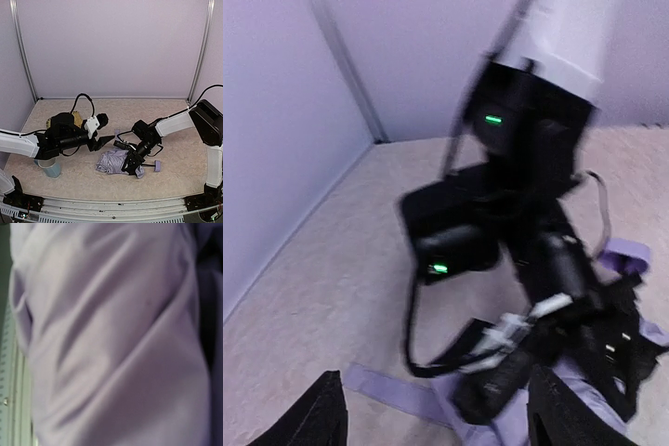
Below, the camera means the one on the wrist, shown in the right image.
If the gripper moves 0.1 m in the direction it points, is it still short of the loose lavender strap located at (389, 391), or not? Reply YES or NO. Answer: YES.
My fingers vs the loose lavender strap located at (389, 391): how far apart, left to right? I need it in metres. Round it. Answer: Left: 0.04 m.
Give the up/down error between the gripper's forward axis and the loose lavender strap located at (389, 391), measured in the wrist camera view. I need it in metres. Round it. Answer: Down: 0.20 m.
